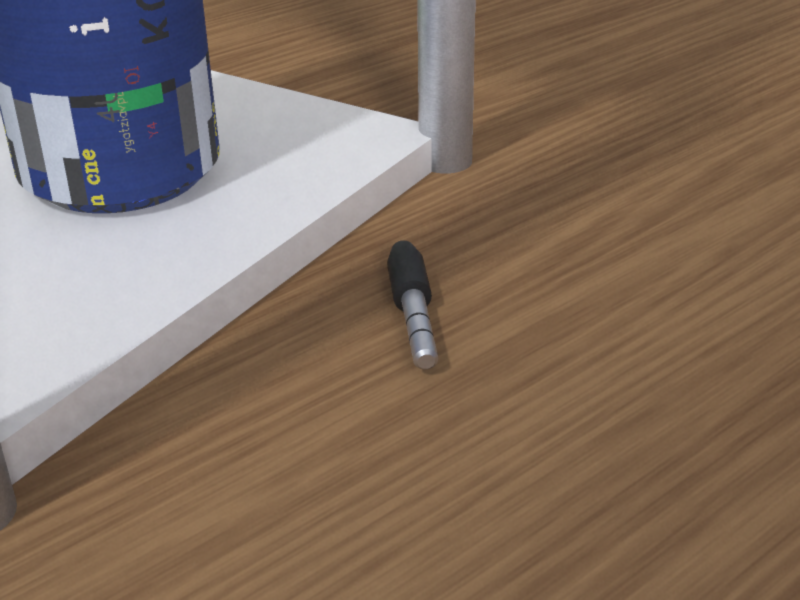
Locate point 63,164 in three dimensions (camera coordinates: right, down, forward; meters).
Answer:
(-0.096, -0.039, 0.321)

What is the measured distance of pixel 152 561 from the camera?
234 millimetres

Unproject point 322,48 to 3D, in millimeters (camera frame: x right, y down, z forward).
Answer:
(-33, -108, 482)

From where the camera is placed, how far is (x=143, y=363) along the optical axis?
0.282 m

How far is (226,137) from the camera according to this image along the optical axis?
0.379m

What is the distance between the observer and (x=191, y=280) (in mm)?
303

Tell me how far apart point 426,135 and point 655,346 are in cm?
12.0

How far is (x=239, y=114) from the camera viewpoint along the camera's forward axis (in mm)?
394

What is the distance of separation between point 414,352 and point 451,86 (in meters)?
0.116

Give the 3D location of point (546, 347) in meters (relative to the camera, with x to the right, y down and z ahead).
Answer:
(0.038, 0.012, 0.296)

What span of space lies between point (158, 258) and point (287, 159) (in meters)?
0.069

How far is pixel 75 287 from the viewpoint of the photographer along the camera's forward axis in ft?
0.987

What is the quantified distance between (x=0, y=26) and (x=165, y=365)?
0.103 meters

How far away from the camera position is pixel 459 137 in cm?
37.5

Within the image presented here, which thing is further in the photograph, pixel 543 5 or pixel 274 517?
pixel 543 5

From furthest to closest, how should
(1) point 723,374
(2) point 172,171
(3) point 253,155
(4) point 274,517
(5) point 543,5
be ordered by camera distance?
(5) point 543,5 > (3) point 253,155 > (2) point 172,171 > (1) point 723,374 > (4) point 274,517

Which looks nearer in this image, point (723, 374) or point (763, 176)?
point (723, 374)

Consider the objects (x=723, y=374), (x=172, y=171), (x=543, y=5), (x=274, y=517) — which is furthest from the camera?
(x=543, y=5)

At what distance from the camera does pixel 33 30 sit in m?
0.299

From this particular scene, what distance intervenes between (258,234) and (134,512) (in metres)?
0.102

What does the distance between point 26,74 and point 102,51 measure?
0.077ft

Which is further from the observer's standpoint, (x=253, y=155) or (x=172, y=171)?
(x=253, y=155)

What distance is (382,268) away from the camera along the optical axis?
0.330m
